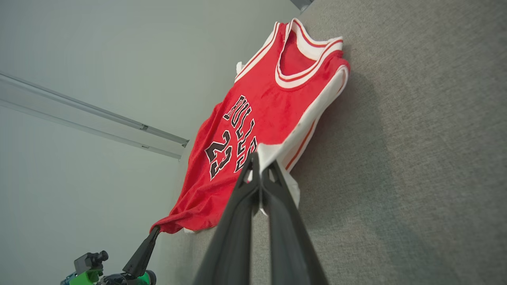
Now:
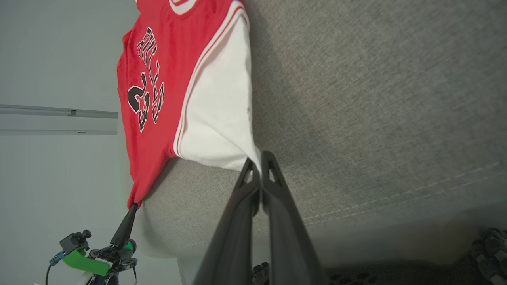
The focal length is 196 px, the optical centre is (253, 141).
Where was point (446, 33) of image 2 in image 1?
out of view
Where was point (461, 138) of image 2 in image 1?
out of view
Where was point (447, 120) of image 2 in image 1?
out of view
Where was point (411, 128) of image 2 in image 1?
out of view
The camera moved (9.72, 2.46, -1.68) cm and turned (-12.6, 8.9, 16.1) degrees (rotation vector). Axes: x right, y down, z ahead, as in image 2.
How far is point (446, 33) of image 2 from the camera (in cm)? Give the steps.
In image 1: out of view, so can't triangulate
Depth ≈ 7.0 cm
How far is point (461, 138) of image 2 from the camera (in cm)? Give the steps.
In image 1: out of view, so can't triangulate
Depth ≈ 7.6 cm
